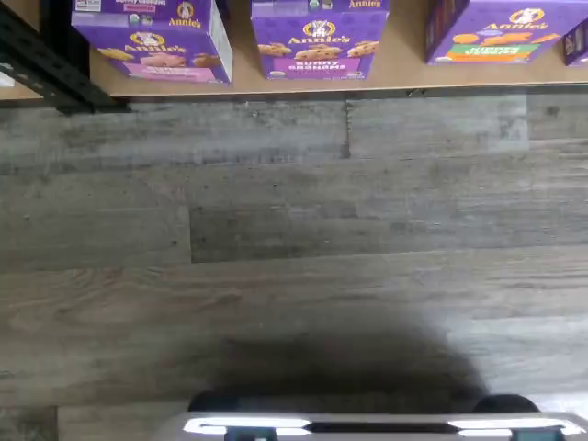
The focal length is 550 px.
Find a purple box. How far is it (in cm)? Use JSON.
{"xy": [170, 40], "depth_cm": 58.6}
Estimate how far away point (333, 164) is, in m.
0.818
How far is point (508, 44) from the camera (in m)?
0.676
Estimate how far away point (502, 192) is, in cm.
81.5
